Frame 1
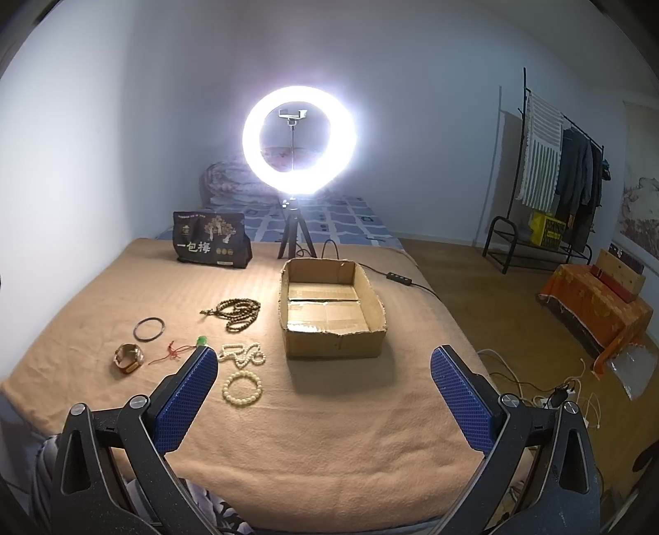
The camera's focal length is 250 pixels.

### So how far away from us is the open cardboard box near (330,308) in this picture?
525 millimetres.

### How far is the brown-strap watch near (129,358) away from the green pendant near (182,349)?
110 millimetres.

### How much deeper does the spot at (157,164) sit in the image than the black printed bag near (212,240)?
167 millimetres.

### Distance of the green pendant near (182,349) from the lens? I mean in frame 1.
380 millimetres.

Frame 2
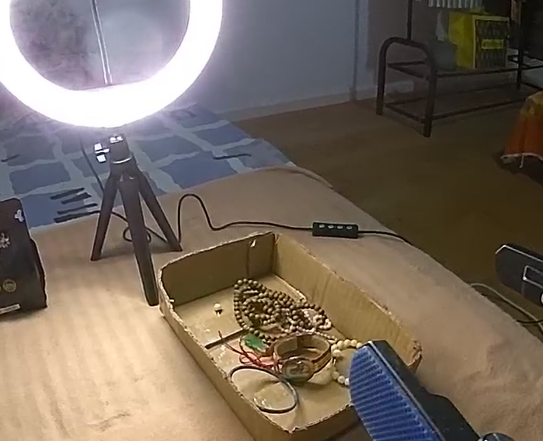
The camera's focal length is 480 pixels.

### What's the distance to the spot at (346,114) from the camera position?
2229 millimetres.

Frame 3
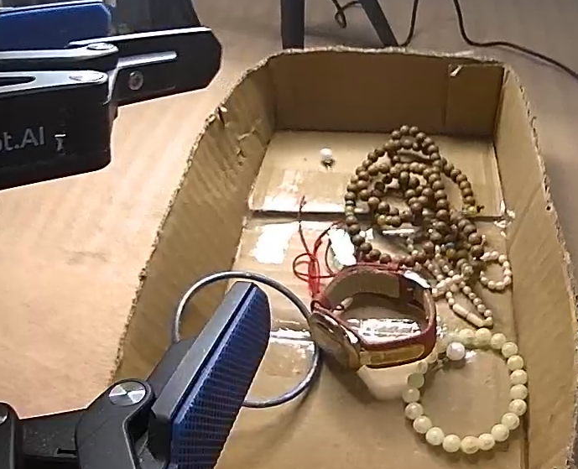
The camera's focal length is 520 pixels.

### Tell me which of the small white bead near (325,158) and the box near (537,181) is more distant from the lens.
The small white bead.

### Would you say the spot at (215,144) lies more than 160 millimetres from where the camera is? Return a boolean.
True

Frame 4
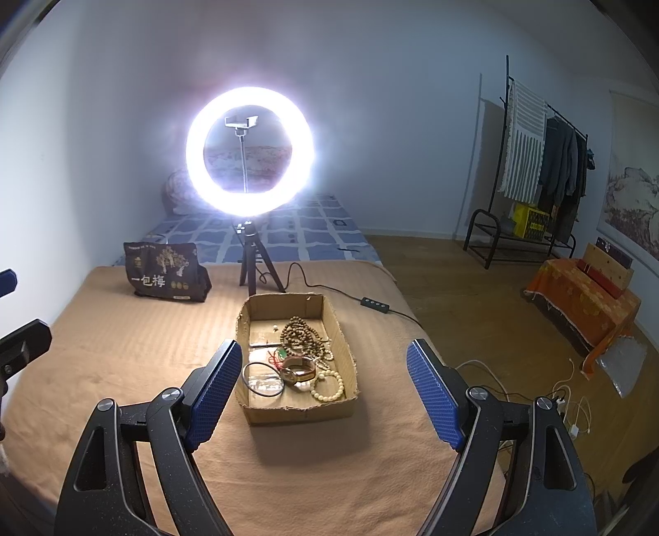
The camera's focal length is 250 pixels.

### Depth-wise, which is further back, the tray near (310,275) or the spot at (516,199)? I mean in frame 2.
The spot at (516,199).

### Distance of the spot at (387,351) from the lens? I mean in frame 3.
219 millimetres.

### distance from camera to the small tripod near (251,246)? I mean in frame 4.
536 millimetres.

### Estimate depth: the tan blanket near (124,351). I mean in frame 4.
390 millimetres.

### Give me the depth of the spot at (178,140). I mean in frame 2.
1066 millimetres.

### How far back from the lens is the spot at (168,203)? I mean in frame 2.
781 millimetres.

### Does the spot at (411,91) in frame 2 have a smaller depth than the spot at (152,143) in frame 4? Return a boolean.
False

